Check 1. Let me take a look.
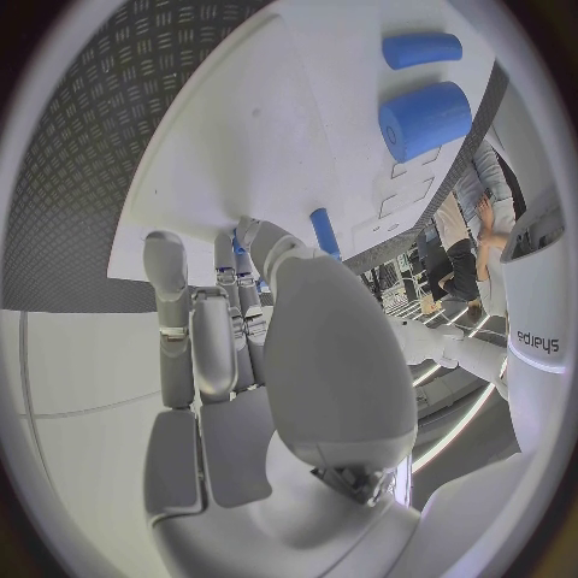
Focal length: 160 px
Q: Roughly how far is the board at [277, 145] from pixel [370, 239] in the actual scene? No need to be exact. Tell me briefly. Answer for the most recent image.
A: It comes to 27 centimeters.
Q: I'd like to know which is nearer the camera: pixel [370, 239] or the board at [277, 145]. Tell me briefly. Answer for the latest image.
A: The board at [277, 145] sits closer.
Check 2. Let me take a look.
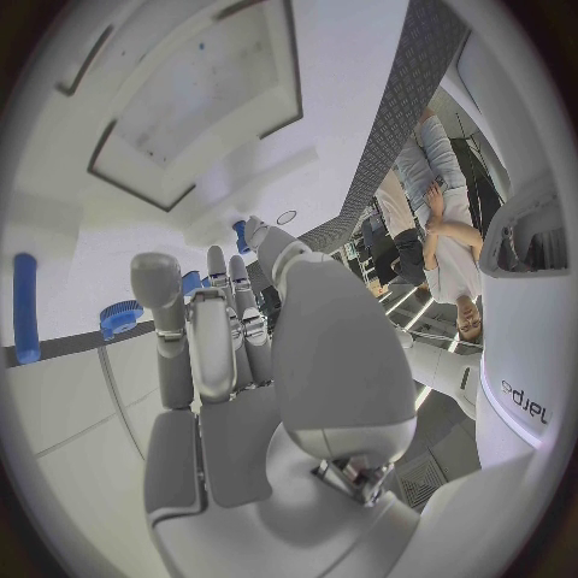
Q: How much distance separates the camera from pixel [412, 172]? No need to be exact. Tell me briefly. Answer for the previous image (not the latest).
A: I'd say 11 centimeters.
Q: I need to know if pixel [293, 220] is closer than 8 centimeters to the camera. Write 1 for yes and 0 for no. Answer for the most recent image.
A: 0
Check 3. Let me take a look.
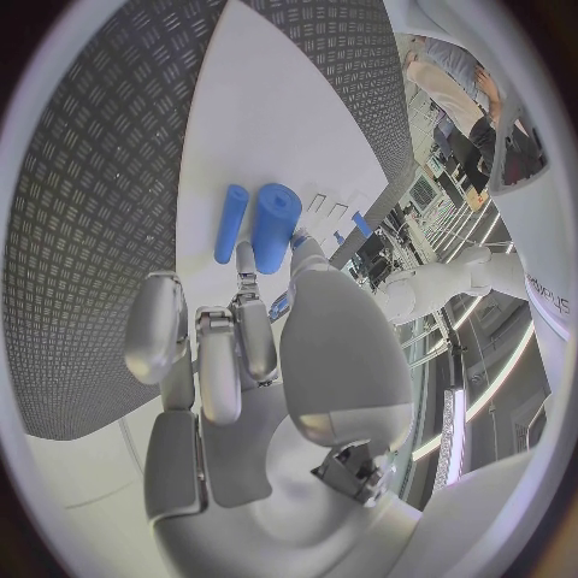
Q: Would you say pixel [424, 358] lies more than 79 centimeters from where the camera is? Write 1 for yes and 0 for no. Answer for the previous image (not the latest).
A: 0
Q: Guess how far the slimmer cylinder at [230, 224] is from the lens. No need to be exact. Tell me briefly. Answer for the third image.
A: The depth is 10 centimeters.
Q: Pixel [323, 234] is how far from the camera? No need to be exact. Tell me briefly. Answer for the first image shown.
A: 13 centimeters.
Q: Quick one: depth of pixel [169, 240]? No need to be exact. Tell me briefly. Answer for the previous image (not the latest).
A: Approximately 10 centimeters.
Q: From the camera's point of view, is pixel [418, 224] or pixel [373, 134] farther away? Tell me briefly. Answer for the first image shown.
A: Pixel [418, 224], I'd say.
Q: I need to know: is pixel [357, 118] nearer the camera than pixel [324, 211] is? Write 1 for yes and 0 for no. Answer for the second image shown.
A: 1
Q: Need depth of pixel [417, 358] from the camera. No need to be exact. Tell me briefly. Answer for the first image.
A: I'd say 33 centimeters.
